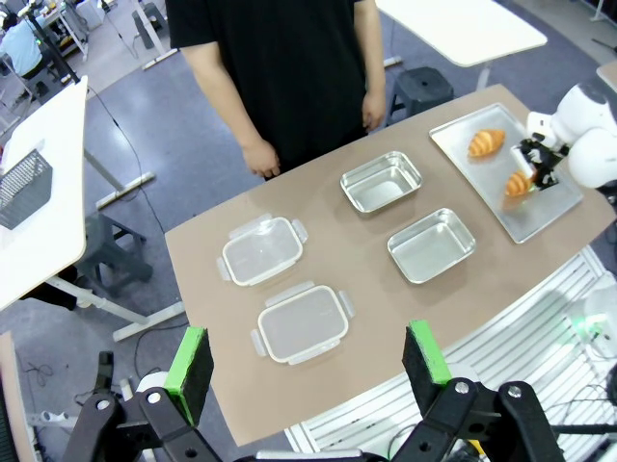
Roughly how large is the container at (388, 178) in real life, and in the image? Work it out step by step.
Actual span ≈ 18.7 cm
Edges: (349, 198), (414, 165)
Span in the image = √((414 - 349)² + (198 - 165)²) = 73 px
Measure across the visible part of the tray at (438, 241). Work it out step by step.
Actual span ≈ 13.0 cm
Edges: (417, 222), (446, 269)
Span in the image = √((446 - 417)² + (269 - 222)²) = 55 px
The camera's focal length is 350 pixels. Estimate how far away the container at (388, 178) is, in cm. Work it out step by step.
Distance from the camera = focal length · actual span / span in the image = 350 · 18.7 / 73 = 89.7 cm
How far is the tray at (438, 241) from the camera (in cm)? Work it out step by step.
Distance from the camera = focal length · actual span / span in the image = 350 · 13.0 / 55 = 82.7 cm
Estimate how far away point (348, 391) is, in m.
0.692
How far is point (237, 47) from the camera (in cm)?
69.5
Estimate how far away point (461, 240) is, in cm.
77.5
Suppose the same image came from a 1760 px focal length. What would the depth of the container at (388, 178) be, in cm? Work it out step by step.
Distance from the camera = focal length · actual span / span in the image = 1760 · 18.7 / 73 = 450.8 cm
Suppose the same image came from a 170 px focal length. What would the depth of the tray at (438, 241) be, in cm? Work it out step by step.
Distance from the camera = focal length · actual span / span in the image = 170 · 13.0 / 55 = 40.2 cm
